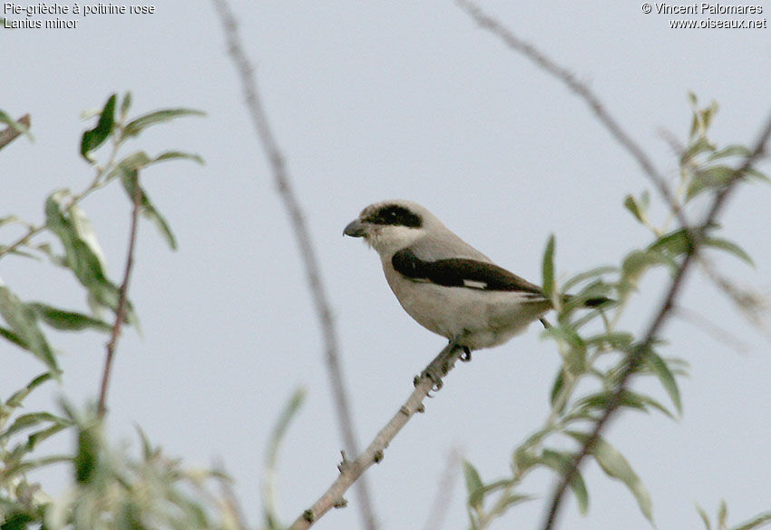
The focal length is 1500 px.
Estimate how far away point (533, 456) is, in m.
0.712
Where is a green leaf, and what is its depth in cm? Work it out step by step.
Pixel: (82, 255)
Opposite edges: (48, 197), (130, 321)
Span in pixels = √((130 - 48)² + (321 - 197)²) = 149 px
Actual span ≈ 7.9 cm
Depth = focal length · actual span / span in pixels = 1500 · 7.9 / 149 = 79.5 cm
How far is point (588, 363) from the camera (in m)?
0.732
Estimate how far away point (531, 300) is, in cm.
112.5
